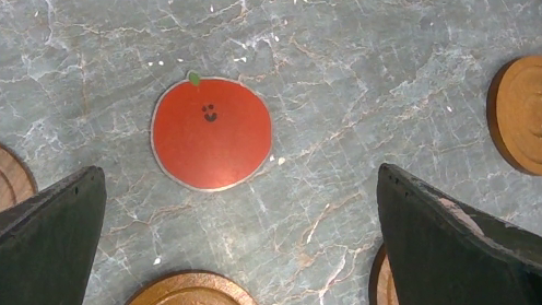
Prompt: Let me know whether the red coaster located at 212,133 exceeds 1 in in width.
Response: Yes.

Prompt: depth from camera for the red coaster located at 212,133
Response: 33.1 cm.

